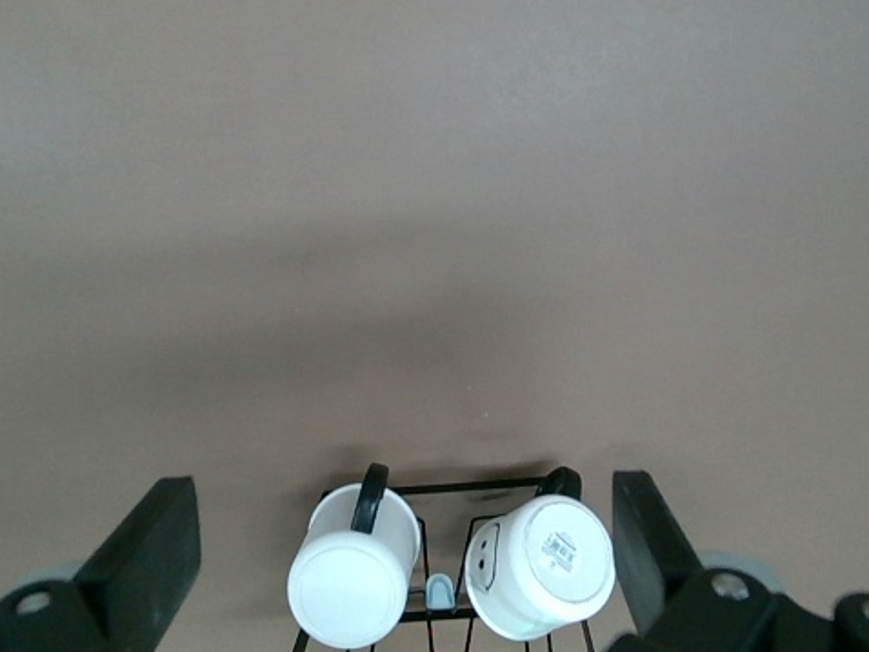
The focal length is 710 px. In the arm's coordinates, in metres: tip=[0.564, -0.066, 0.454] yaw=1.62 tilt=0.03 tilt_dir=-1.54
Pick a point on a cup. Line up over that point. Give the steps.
Cup: pixel (540, 563)
Going straight down, the gripper lands at: (453, 238)
Error right in the image ~ 0.063 m
Error up in the image ~ -0.220 m
Image right, in the arm's axes = (cos(yaw), sin(yaw)) = (cos(1.62), sin(1.62)) = (-0.049, 0.999)
Image up, in the arm's axes = (-sin(yaw), cos(yaw)) = (-0.999, -0.049)
Move = error right * image right + error up * image up = 0.063 * (-0.049, 0.999) + (-0.220) * (-0.999, -0.049) = (0.217, 0.074) m
Target = tip + move = (0.564, -0.066) + (0.217, 0.074) = (0.781, 0.008) m
Length of the move = sqrt(0.217**2 + 0.074**2) = 0.229 m
Lined up before the move (within 0.02 m)? 0.229 >= 0.02, so no
